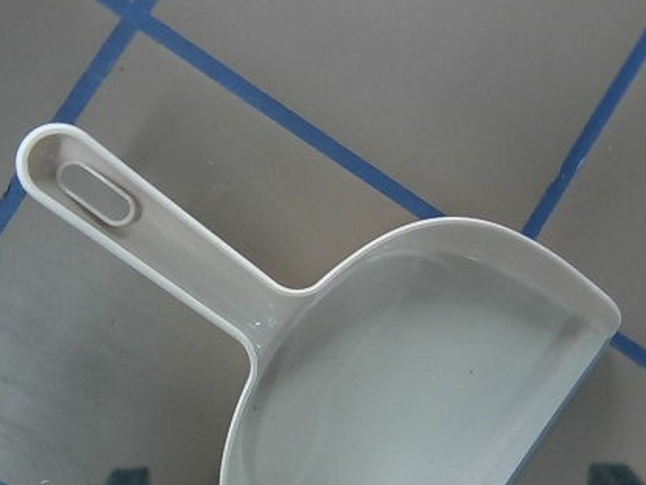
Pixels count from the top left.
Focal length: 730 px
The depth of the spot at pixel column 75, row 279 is 14in.
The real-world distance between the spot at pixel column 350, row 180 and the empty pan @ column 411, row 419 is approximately 5in.
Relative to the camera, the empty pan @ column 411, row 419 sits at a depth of 15in.
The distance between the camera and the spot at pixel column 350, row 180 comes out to 15in.
